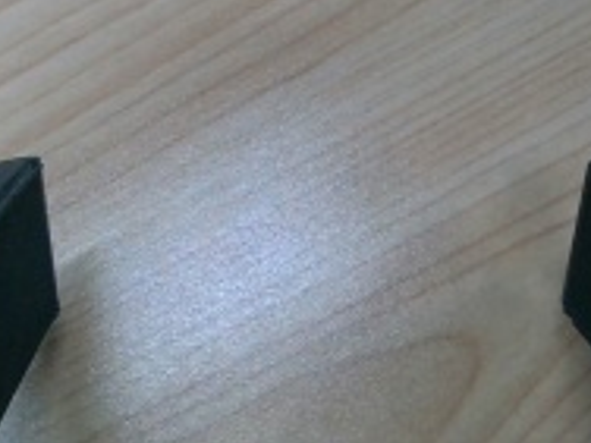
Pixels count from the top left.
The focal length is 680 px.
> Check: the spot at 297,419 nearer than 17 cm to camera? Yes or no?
yes
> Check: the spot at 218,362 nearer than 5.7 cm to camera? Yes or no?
no
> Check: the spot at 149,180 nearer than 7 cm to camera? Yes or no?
no
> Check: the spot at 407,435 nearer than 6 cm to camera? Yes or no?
no
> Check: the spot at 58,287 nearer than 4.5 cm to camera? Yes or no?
no
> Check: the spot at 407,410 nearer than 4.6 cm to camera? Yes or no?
no
